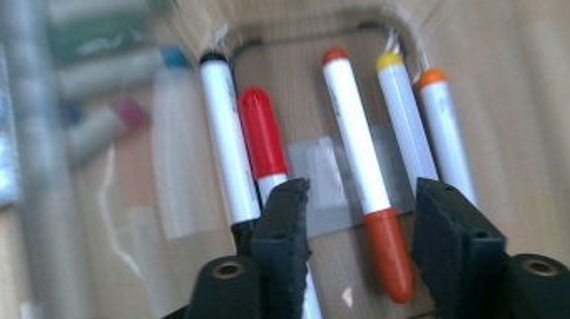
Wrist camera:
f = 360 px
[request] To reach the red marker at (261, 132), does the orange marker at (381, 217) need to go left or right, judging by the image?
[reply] left
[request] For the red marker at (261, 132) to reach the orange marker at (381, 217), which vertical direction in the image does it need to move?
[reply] down
